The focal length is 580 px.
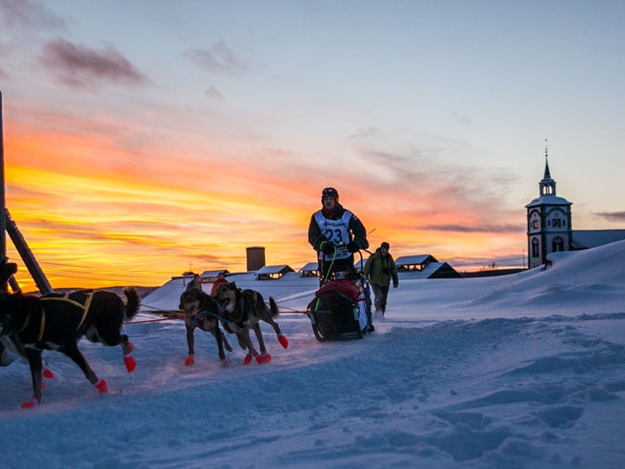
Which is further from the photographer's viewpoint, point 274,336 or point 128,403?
point 274,336

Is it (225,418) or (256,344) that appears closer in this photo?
(225,418)

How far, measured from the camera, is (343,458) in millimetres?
3526

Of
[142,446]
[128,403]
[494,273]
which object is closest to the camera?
[142,446]

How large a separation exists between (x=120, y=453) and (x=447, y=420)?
226cm

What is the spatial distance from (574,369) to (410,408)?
228 cm

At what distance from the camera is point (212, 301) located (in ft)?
24.2

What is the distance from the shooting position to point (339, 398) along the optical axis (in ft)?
16.9

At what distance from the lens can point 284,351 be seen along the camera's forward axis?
8549mm

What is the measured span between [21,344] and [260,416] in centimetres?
231

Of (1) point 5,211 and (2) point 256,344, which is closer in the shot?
(1) point 5,211

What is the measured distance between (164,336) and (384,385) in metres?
4.48

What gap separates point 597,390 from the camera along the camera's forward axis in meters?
4.82

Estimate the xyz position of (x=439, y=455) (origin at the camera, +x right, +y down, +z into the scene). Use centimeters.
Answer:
(76, 132, 350)

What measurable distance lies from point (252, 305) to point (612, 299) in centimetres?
1215

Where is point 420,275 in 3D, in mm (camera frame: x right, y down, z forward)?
(9060, 3402, 48889)

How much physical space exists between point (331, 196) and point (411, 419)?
5887 mm

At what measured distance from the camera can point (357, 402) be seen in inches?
195

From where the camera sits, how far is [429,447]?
360cm

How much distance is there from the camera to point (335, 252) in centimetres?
965

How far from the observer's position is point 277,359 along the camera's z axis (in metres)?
7.58

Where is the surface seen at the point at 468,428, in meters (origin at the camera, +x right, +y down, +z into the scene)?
(1.03, 1.29, 3.88)

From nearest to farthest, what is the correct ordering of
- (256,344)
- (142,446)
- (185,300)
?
(142,446) < (185,300) < (256,344)
